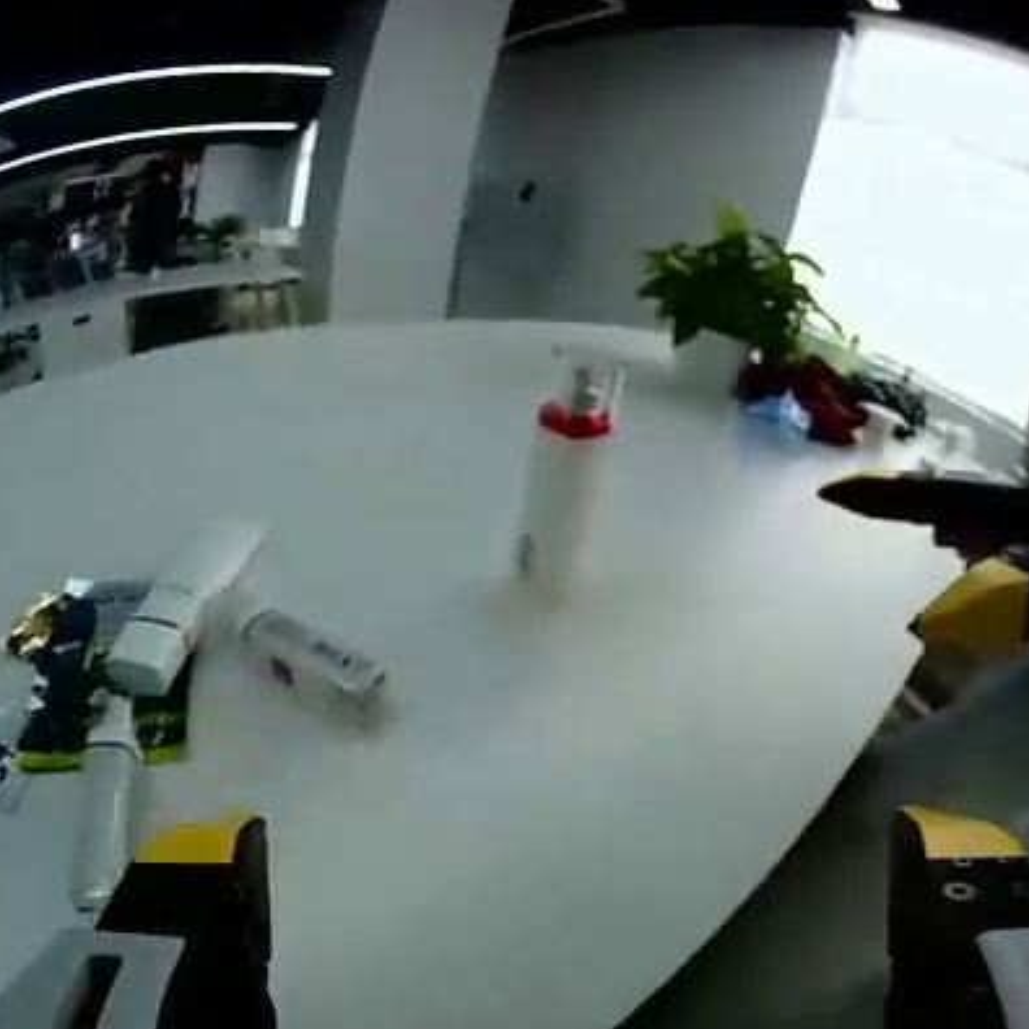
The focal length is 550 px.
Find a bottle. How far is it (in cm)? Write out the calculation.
Position in the image: (575, 422)
Edge pixels: (527, 473), (602, 486)
Span in the image = sqrt((602 - 527)^2 + (486 - 473)^2) = 76 px
Real span ≈ 4.7 cm
Depth = focal length * real span / span in the image = 550 * 4.7 / 76 = 34.0 cm
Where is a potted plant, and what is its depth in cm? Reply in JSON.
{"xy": [731, 292], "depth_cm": 85.2}
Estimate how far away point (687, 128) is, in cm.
196.8
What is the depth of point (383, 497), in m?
0.451
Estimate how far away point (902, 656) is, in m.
0.413
